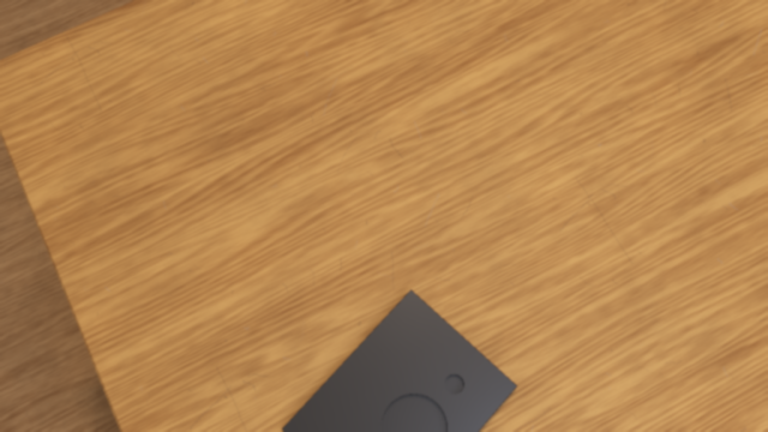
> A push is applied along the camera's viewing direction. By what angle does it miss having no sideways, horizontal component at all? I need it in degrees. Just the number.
16
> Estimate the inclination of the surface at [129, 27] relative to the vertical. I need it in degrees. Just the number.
90
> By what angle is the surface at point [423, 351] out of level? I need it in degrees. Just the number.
0
